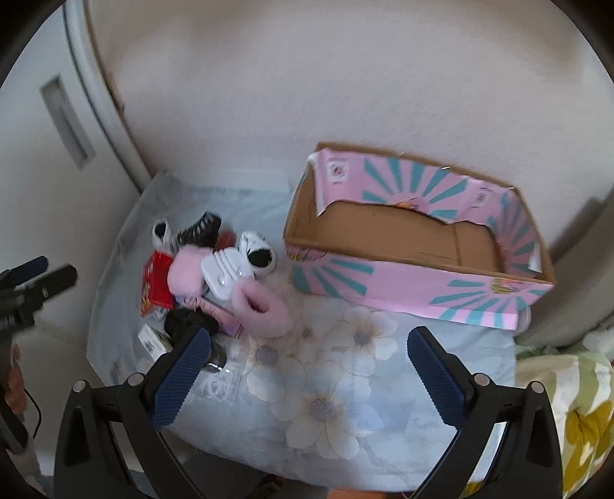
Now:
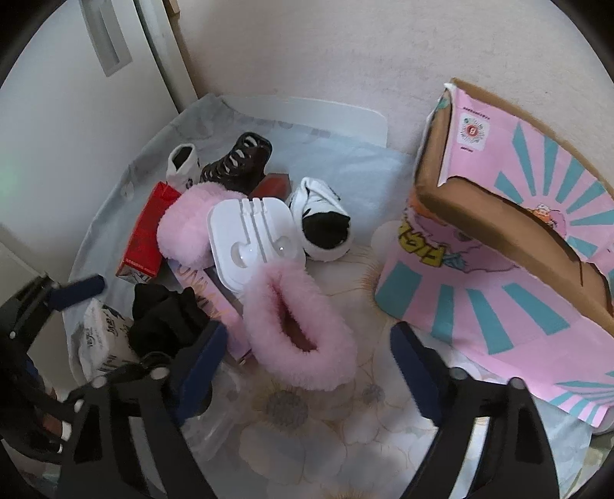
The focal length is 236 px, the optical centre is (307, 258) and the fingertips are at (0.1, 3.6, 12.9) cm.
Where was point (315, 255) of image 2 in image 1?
[258, 272]
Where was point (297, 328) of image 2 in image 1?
[259, 309]
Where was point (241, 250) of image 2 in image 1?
[221, 279]
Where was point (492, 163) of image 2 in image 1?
[356, 186]
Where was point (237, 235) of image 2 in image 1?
[217, 272]
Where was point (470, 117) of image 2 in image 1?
[335, 162]
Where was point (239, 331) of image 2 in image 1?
[230, 320]
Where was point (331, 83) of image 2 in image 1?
[245, 156]
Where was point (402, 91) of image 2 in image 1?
[291, 154]
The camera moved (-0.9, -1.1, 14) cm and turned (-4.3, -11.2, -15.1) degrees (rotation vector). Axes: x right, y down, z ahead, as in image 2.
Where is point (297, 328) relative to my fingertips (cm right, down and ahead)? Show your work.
Match in image 1: (259, 309)
Lens distortion: small
Corrected for the turn = (259, 309) rotated by (4.3, 11.2, 15.1) degrees = (297, 282)
Shift in y = 282 − 328 = -46 px
Pixels from centre = 282 − 258 = 24 px
Depth = (focal length × move down − pixels from centre × move ahead) ÷ shift = (236 × (-1.1) − 24 × 14) ÷ (-46) = (-259.6 − 336) ÷ (-46) = -595.6 ÷ (-46) = 12.9 cm
Right of the camera ≈ -0.6 cm
Down from the camera ≈ 4.0 cm
Offset = (right, down, depth) − fingertips = (-0.6, 4.0, 12.9) − (0.1, 3.6, 12.9) = (-0.7, 0.4, 0.0) cm
Would the fingertips close on that exact spot? yes
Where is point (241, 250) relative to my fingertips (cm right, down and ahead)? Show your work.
Match in image 1: (221, 279)
Lens distortion: too large to triangulate
Estimated depth ≈ 14.0 cm
Right of the camera = (x − centre x) × depth ÷ focal length = (241 − 307) × 14.0 ÷ 236 = -3.9 cm
Down from the camera = (y − centre y) × depth ÷ focal length = (250 − 258) × 14.0 ÷ 236 = -0.5 cm
Offset = (right, down, depth) − fingertips = (-3.9, -0.5, 14.0) − (0.1, 3.6, 12.9) = (-4.0, -4.1, 1.1) cm
Would the fingertips close on that exact spot? no
